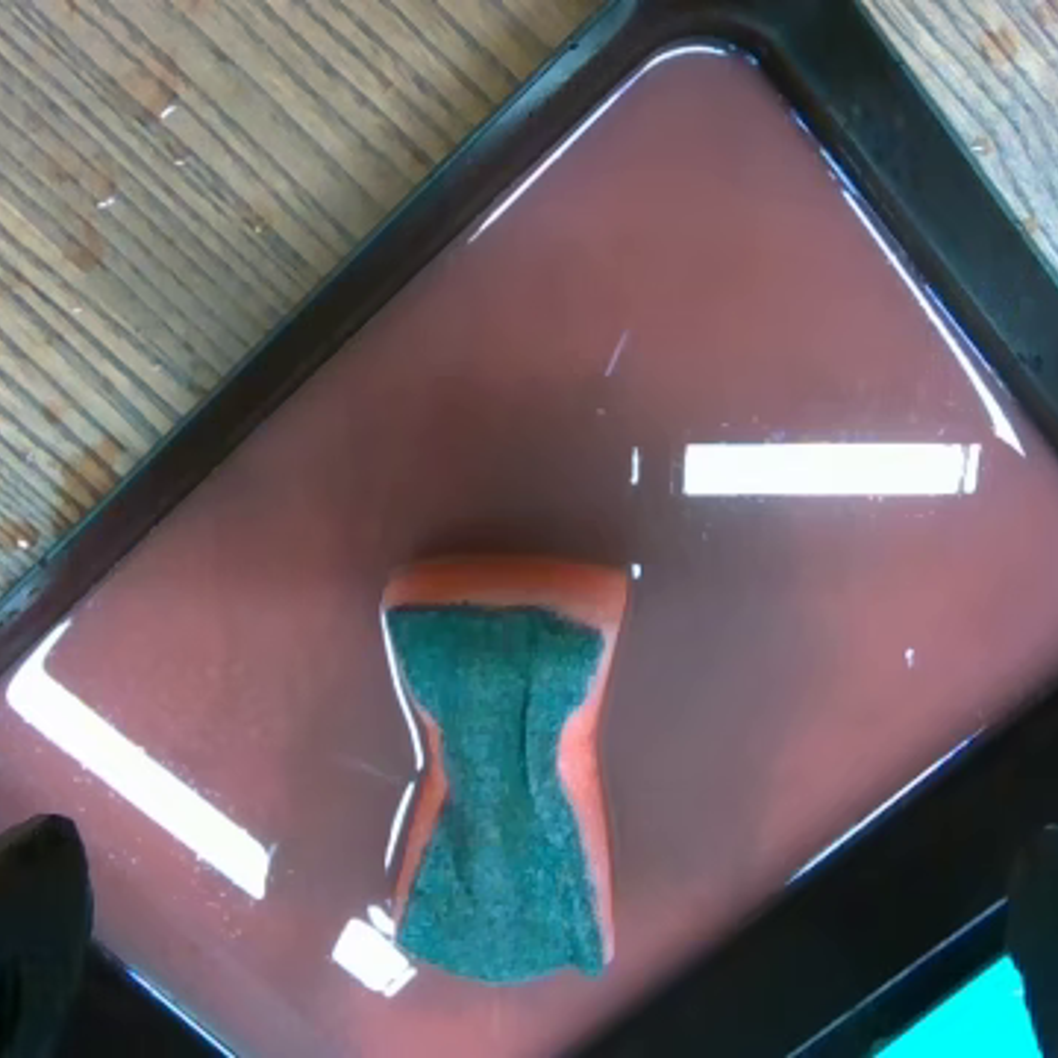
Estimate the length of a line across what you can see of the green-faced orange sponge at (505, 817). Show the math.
True size: about 9.8 cm
Edge pixels: (505, 559), (505, 985)
Apparent size = 985 - 559 = 426 px
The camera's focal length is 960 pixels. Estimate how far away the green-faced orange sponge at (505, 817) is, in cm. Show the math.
Depth = focal length * true size / apparent size = 960 * 9.8 / 426 = 22.1 cm
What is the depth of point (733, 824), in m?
0.24
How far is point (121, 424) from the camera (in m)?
0.21
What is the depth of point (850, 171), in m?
0.20
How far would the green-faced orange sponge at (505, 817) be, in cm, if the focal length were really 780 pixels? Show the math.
Depth = focal length * true size / apparent size = 780 * 9.8 / 426 = 17.9 cm
